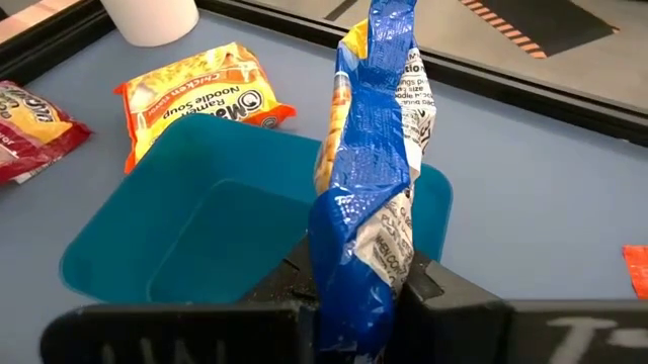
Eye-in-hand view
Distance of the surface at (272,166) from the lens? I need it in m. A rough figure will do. The camera is 0.24 meters from the surface at (272,166).
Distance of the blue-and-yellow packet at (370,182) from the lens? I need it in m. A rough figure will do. The camera is 0.07 meters from the blue-and-yellow packet at (370,182).
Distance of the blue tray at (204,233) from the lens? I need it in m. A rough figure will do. The camera is 0.24 meters from the blue tray at (204,233).
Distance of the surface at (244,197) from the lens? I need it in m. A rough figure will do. The camera is 0.26 meters from the surface at (244,197).
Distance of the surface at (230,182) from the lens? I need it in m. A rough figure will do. The camera is 0.26 meters from the surface at (230,182).
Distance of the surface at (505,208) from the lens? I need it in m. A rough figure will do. The camera is 0.24 meters from the surface at (505,208).
